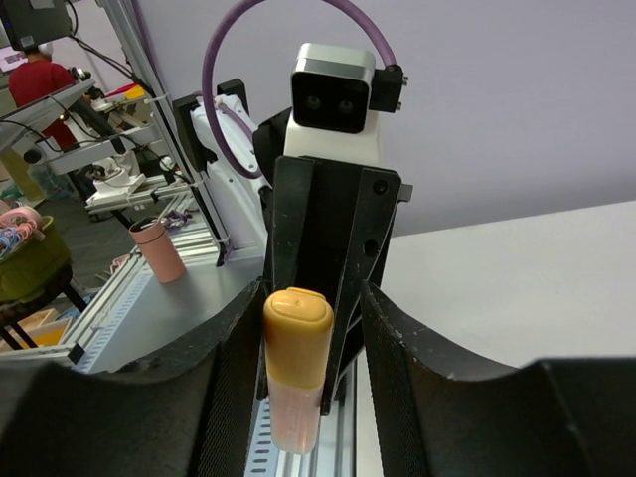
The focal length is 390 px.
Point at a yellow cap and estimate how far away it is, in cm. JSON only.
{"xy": [299, 315], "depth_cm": 12.3}
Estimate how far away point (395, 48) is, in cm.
63.5
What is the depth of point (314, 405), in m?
0.16
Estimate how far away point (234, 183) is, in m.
0.52
